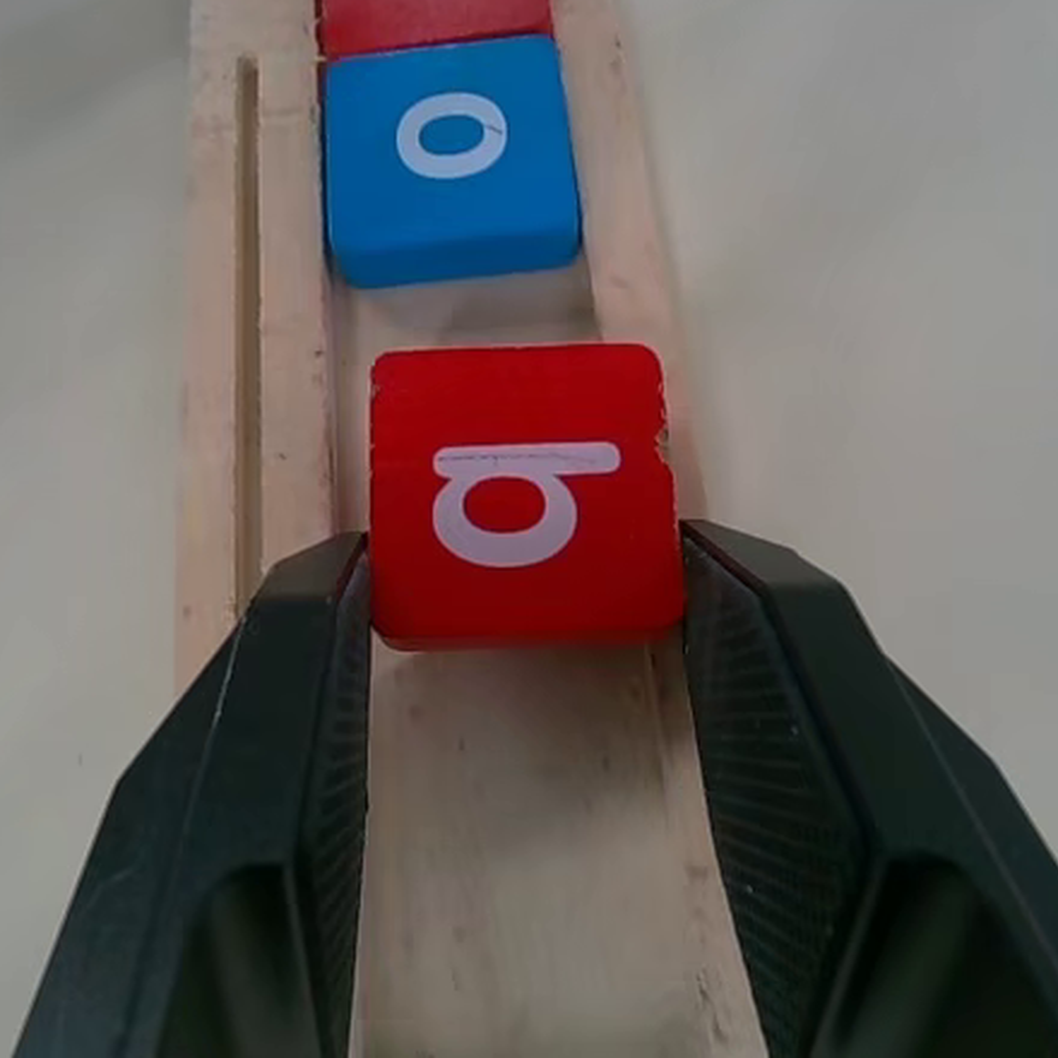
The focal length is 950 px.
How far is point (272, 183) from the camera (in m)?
0.13
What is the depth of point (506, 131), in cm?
12.4
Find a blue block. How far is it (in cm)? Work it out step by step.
Pixel: (450, 169)
Opposite edges: (328, 176), (572, 148)
Span in the image = sqrt((572 - 328)**2 + (176 - 148)**2) = 246 px
Real span ~ 3.2 cm
Distance from the camera = focal length * real span / span in the image = 950 * 3.2 / 246 = 12.4 cm
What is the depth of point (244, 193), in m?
0.14
